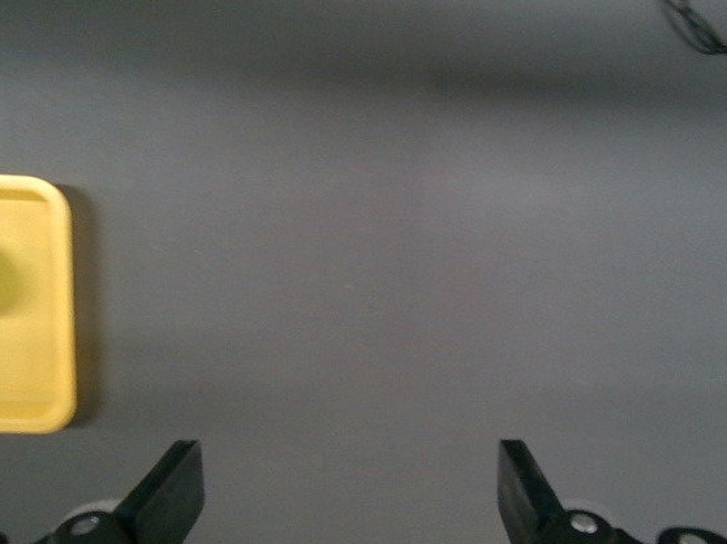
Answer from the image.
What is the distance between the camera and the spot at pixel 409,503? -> 23 in
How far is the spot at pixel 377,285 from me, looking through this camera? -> 22 in
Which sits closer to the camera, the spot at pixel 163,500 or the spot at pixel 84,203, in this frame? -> the spot at pixel 163,500
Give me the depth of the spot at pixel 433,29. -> 21 in
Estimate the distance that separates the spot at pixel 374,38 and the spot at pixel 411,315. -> 12 in
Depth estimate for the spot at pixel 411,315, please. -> 22 in
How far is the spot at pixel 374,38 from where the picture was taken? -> 21 in
